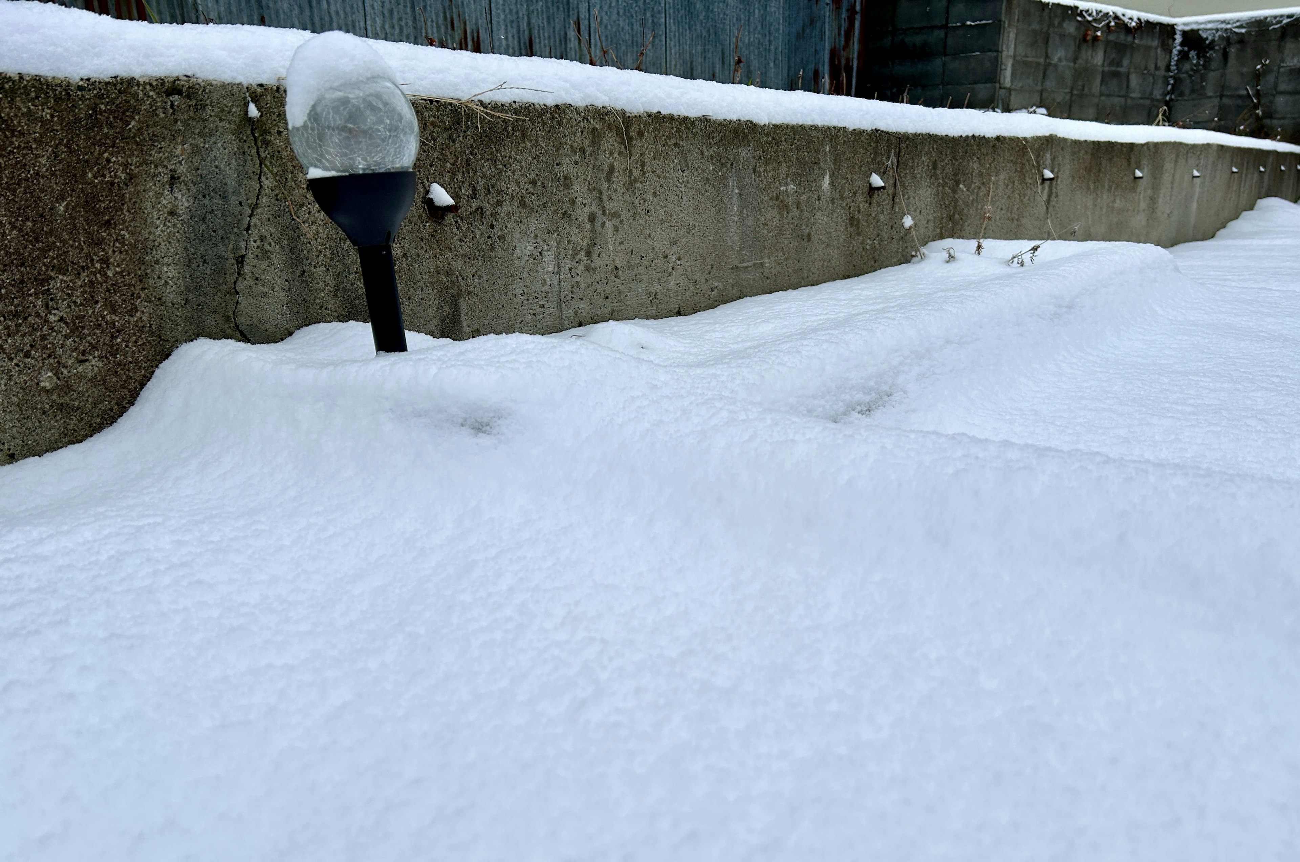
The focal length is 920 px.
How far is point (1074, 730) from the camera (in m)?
0.482
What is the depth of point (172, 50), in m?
0.813
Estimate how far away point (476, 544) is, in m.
0.637
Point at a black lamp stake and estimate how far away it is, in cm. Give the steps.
Location: (372, 239)
Edge pixels: (360, 174), (394, 353)
Size in pixels = √((394 - 360)² + (353 - 174)²) = 182 px
Physical size ≈ 15.0 cm
Depth = focal length × physical size / size in pixels = 920 × 15.0 / 182 = 75.8 cm
